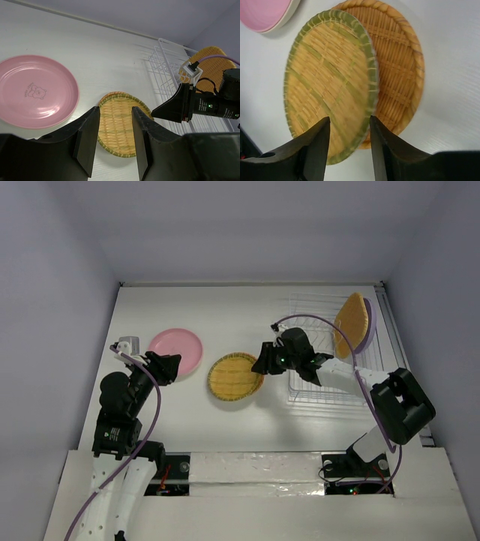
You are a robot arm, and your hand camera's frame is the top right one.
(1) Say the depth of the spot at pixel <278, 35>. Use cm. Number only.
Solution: 32.4
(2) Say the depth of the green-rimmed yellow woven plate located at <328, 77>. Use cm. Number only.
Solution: 21.7
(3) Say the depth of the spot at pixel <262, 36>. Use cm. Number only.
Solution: 35.6
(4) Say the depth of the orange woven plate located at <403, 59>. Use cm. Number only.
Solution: 18.1
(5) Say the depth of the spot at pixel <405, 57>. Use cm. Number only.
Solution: 18.0
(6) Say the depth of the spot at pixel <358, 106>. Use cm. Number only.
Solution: 18.8
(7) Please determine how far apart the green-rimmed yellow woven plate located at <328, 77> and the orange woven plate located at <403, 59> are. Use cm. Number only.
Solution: 9.0
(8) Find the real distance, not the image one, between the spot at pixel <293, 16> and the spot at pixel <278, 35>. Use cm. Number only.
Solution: 5.2
